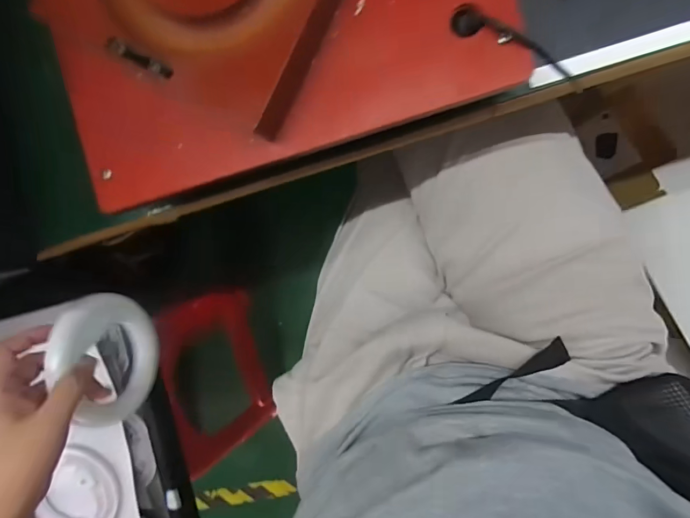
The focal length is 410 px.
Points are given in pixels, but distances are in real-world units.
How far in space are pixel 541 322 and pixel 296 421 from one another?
0.874ft

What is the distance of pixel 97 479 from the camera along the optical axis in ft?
1.80

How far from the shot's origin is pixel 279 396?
1.485 ft

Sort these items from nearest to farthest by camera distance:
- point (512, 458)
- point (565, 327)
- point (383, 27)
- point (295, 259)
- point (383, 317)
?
point (383, 27) < point (512, 458) < point (565, 327) < point (383, 317) < point (295, 259)

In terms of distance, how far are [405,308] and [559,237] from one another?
0.513 ft

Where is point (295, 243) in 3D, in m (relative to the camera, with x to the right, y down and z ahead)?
(-0.138, -0.044, 1.124)

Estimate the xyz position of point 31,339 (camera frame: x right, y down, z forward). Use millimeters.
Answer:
(-287, 74, 372)

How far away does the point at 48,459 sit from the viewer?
0.33 meters

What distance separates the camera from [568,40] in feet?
0.82

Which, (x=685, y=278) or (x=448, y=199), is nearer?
(x=448, y=199)

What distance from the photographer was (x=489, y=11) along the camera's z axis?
22.3 centimetres

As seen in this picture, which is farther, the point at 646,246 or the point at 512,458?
the point at 646,246

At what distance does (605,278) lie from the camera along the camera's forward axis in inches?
13.83

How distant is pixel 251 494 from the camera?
1130 millimetres

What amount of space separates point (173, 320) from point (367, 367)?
715mm

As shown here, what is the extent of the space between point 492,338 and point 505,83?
223 mm

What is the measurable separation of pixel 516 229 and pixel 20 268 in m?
0.41

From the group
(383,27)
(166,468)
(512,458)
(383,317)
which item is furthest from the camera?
(166,468)

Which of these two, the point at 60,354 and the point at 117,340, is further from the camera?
the point at 117,340

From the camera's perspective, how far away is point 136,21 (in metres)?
0.23

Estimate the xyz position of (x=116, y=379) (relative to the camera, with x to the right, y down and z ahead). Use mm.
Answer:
(-314, 165, 557)

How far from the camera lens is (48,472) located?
0.33 meters

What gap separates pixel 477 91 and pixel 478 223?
0.16 metres
